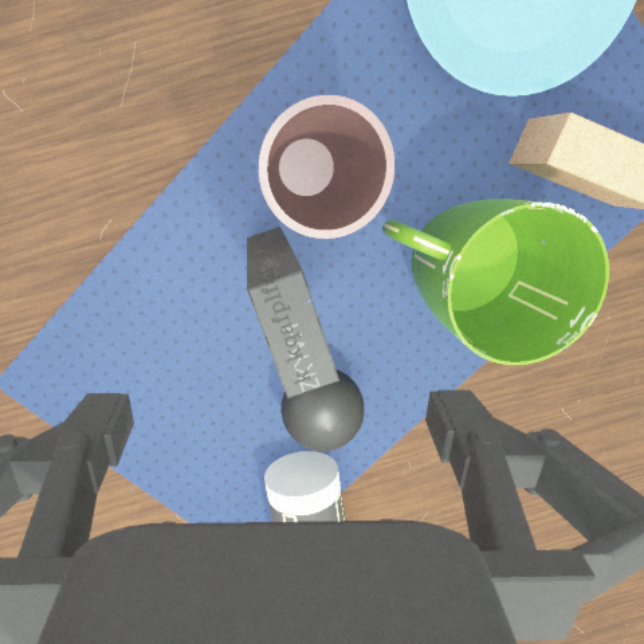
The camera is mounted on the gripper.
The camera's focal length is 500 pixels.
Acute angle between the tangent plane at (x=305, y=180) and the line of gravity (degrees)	90
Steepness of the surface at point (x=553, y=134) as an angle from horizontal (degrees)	89
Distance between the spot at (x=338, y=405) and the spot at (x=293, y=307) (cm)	13.4
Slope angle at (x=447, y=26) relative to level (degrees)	21
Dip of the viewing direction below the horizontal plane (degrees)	71
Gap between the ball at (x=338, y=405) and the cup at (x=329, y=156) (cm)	10.0
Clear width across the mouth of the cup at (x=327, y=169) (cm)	5.6
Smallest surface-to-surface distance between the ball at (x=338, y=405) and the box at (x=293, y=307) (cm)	4.4
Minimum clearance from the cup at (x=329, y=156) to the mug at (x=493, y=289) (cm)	2.1
